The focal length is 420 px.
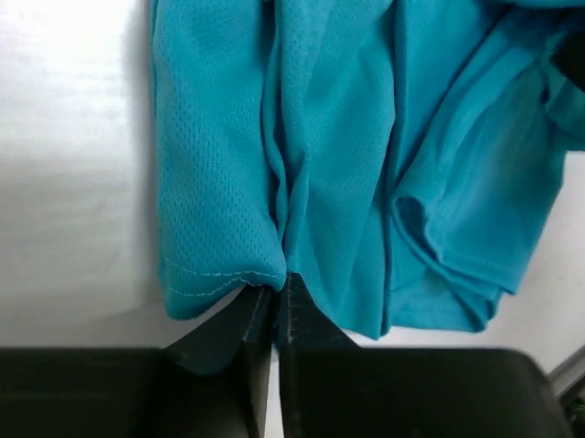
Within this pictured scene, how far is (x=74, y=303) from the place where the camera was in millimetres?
111

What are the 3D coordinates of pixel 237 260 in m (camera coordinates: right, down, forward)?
(-0.015, 0.012, 0.116)

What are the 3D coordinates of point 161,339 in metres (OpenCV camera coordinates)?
(-0.041, 0.038, 0.130)

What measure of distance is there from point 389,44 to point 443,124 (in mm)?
45

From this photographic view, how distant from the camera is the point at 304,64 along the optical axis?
0.425 feet

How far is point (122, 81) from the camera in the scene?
106mm

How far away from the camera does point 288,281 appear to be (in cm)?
12.8

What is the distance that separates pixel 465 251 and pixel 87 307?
0.181 meters

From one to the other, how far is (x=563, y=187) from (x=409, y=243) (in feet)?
0.593

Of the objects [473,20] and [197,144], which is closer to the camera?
[197,144]

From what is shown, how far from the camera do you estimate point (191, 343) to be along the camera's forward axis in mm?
82

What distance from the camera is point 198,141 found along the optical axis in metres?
0.112

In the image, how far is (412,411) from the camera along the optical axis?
0.099ft

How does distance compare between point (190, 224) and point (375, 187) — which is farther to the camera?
point (375, 187)

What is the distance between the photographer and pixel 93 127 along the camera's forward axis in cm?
10.4

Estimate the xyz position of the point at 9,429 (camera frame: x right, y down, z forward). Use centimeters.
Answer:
(-2.1, 1.5, 3.0)

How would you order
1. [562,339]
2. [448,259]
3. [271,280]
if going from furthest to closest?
[562,339], [448,259], [271,280]

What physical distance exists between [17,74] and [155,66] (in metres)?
0.031

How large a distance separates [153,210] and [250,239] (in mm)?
29

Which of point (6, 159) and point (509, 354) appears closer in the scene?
point (509, 354)

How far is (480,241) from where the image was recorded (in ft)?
0.734

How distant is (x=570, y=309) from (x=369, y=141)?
34.4 centimetres

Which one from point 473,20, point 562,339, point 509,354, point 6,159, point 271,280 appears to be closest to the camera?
point 509,354
